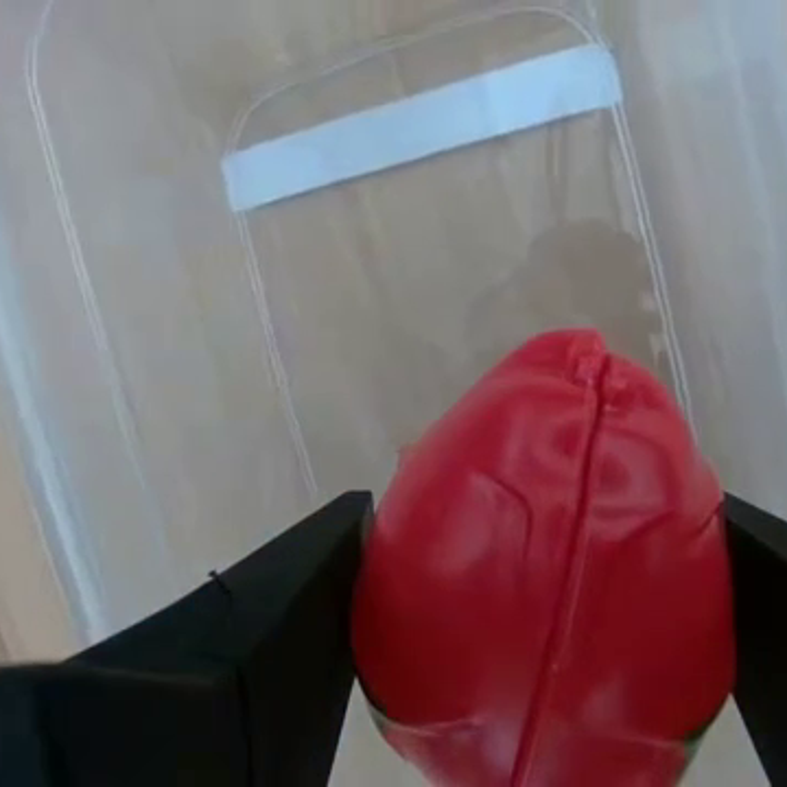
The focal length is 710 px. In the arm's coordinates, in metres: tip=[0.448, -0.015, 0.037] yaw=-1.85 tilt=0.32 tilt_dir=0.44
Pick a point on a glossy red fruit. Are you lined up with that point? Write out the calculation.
Glossy red fruit: pixel (541, 632)
Going straight down, the gripper lands at: (528, 517)
Gap right in the image: about 0.006 m
Gap up in the image: about 0.000 m
Image right, in the arm's axes = (cos(yaw), sin(yaw)) = (cos(-1.85), sin(-1.85)) = (-0.276, -0.961)
Image up, in the arm's axes = (-sin(yaw), cos(yaw)) = (0.961, -0.276)
Move = gap right * image right + gap up * image up = 0.006 * (-0.276, -0.961) + 0.000 * (0.961, -0.276) = (-0.002, -0.006) m
New position = tip + move = (0.448, -0.015) + (-0.002, -0.006) = (0.446, -0.021) m
Length of the move = sqrt((-0.002)^2 + (-0.006)^2) = 0.006 m
Lined up (within 0.02 m)? 0.006 < 0.02, so yes
